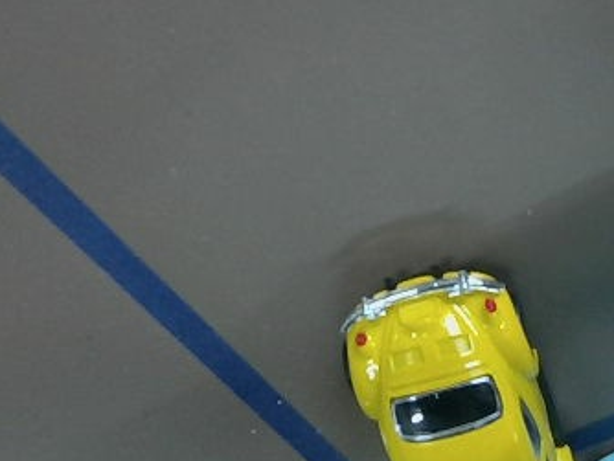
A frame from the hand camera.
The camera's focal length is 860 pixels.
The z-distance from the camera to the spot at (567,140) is 19.2 cm.
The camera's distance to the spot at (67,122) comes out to 19.8 cm.
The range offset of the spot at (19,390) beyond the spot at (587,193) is 4.7 cm.
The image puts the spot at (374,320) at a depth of 21.0 cm.
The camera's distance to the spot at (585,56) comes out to 18.0 cm.
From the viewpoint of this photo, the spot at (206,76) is 18.9 cm away.
